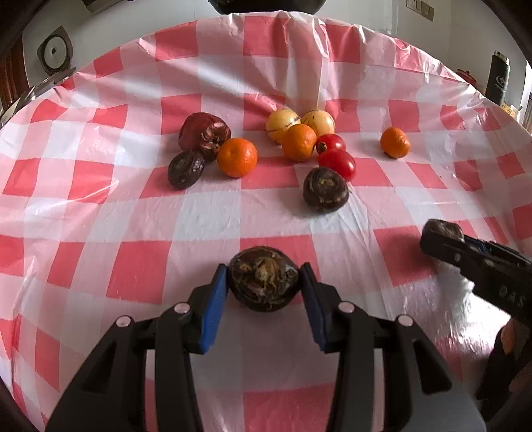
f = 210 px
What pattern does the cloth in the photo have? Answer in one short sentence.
The cloth has a red, pink and white checked pattern.
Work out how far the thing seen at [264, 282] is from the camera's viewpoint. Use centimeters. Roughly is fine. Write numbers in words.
Ten centimetres
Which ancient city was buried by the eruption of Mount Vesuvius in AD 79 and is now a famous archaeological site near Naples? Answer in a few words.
Pompeii
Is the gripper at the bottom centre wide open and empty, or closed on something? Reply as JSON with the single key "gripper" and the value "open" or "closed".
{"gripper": "closed"}
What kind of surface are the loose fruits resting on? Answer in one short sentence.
They are resting on a table covered with a cloth.
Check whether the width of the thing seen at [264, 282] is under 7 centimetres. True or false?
True
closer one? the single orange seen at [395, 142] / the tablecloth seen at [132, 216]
The tablecloth
